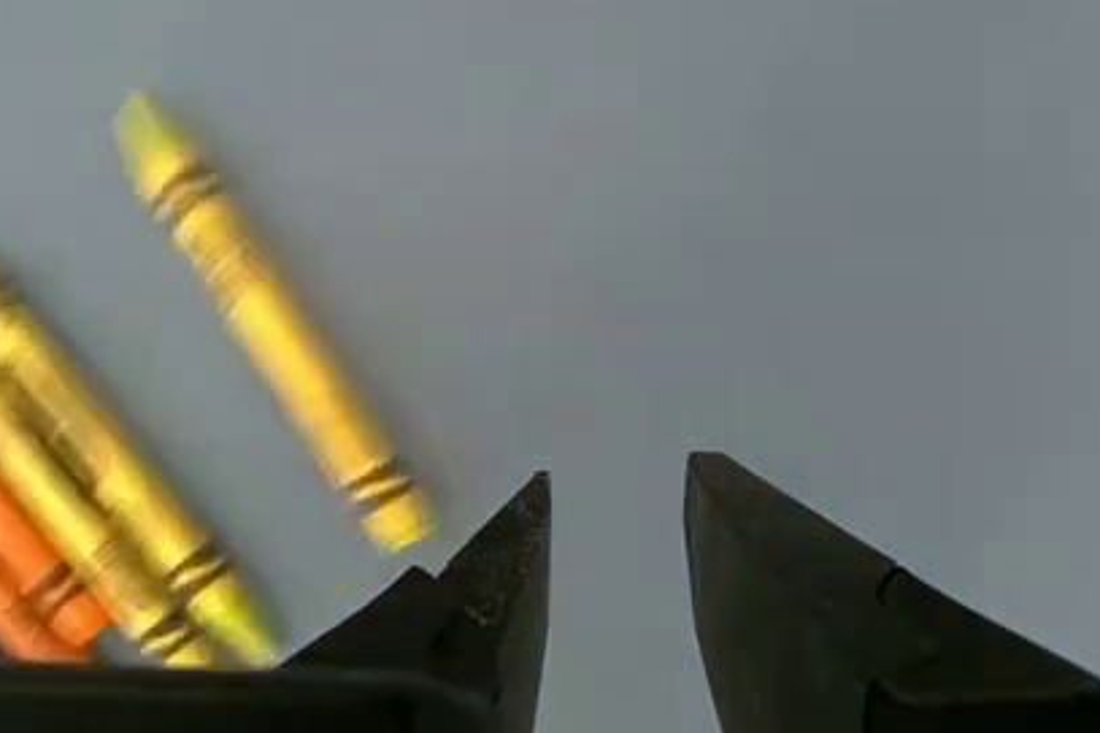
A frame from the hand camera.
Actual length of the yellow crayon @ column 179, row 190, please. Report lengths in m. 0.096 meters
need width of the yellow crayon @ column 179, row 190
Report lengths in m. 0.012 meters
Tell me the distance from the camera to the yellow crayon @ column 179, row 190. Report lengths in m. 0.158 meters
